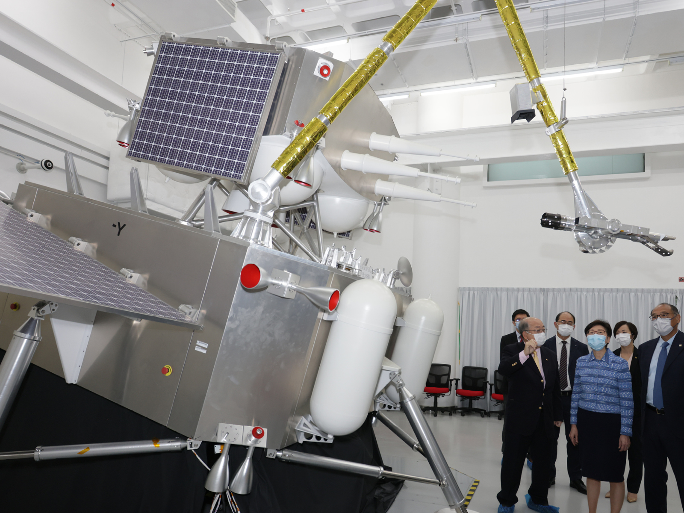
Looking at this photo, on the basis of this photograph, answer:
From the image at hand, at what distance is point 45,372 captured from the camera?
11.1ft

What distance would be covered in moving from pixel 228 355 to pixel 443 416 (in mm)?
9227

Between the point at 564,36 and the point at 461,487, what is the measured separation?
655cm

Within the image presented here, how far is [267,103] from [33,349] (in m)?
2.07

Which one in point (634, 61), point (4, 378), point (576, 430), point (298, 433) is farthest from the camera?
point (634, 61)

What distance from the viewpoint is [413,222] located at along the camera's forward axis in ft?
43.1

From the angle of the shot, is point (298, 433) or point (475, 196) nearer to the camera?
point (298, 433)

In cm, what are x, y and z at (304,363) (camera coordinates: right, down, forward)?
(-23, 67, 319)

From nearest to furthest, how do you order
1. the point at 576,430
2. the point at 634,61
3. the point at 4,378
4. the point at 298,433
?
1. the point at 4,378
2. the point at 298,433
3. the point at 576,430
4. the point at 634,61

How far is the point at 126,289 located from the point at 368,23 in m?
7.25

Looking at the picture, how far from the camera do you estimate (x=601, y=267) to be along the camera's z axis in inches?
434

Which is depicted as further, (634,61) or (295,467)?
(634,61)

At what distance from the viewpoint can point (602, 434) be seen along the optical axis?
4.06m

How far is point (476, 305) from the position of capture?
1205 cm

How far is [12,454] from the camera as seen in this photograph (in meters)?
2.85

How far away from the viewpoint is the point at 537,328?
469 cm

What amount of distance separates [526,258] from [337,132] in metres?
8.93

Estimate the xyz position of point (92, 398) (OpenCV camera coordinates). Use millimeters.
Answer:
(-1478, 847, 3157)

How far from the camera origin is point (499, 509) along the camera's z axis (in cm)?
459

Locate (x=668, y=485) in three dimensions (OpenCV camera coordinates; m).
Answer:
(3.95, 2.77, 5.83)

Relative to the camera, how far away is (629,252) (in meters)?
10.8

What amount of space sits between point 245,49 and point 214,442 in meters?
2.71
